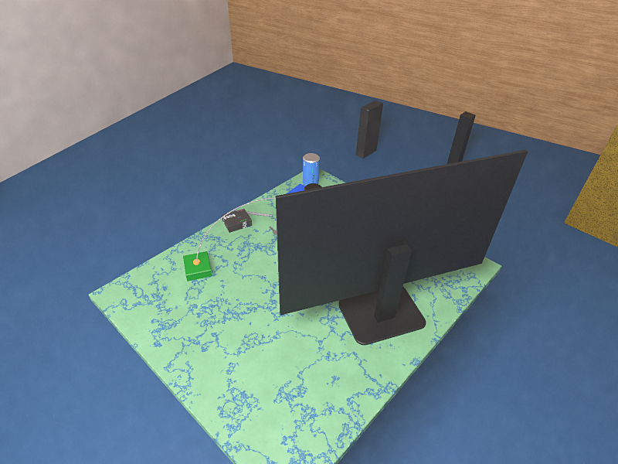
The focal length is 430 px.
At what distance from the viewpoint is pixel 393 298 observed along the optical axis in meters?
1.187

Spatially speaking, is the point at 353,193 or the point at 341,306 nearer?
the point at 353,193

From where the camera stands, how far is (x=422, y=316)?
1.261 meters

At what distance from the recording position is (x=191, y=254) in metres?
1.399

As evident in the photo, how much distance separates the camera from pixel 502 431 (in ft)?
5.480

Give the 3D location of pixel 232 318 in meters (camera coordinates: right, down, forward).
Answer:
(-0.222, 0.249, 1.254)

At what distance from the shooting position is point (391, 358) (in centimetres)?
116.7

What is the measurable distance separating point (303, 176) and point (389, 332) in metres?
0.752

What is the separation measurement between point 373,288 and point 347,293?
0.256 feet

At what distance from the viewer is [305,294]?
1.093 meters

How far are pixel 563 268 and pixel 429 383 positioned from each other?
1.099 m

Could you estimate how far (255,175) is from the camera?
2916 mm

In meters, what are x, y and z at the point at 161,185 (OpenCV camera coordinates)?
(-0.952, -0.297, 2.808)

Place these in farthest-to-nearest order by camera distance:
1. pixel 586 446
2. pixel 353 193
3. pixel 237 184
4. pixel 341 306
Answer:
pixel 237 184 > pixel 586 446 > pixel 341 306 > pixel 353 193

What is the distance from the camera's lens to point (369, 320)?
1.246 m

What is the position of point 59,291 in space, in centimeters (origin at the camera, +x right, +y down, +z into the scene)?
(-122.8, 29.1, 214.0)

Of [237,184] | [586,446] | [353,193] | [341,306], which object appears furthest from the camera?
[237,184]

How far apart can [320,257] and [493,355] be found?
1.294 meters

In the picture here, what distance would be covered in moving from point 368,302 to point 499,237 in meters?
1.532

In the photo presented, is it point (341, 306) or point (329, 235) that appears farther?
point (341, 306)

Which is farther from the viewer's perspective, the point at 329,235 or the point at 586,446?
the point at 586,446

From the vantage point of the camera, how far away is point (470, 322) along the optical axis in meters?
2.051

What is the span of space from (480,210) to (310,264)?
0.458 meters
